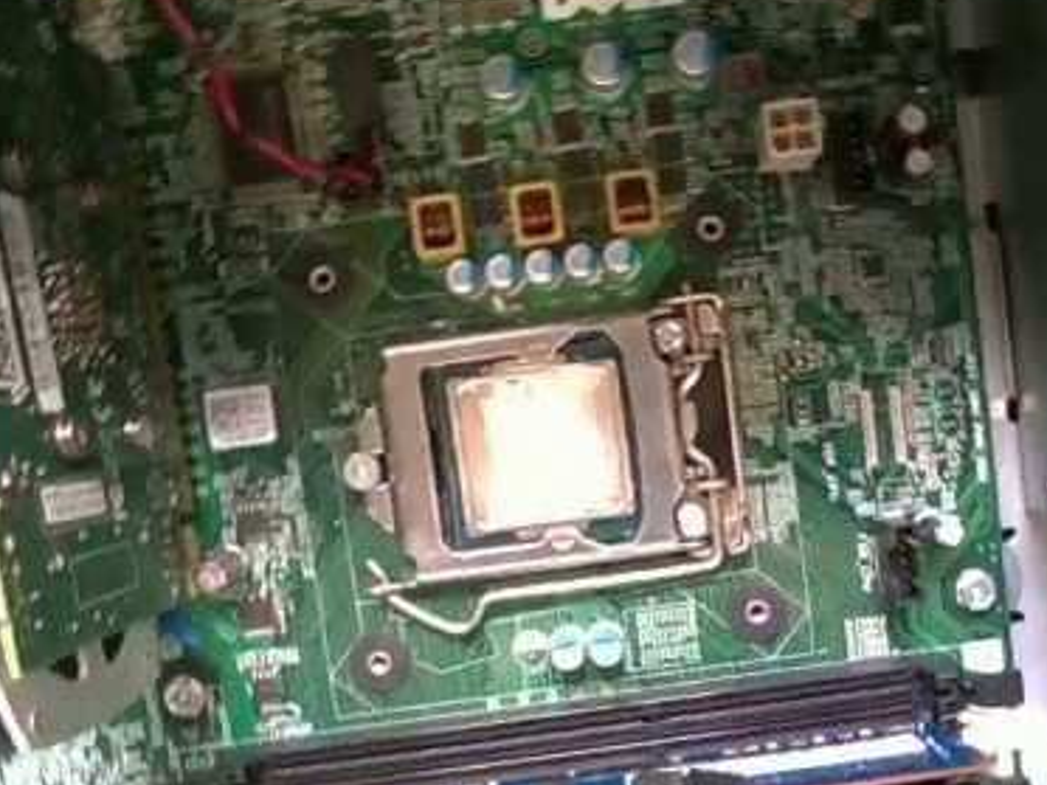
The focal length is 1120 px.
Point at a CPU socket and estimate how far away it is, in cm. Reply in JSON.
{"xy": [555, 454], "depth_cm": 21.2}
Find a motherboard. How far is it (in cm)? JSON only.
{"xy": [392, 265], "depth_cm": 21.3}
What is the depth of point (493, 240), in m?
0.213
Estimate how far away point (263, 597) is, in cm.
21.8
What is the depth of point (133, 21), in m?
0.209
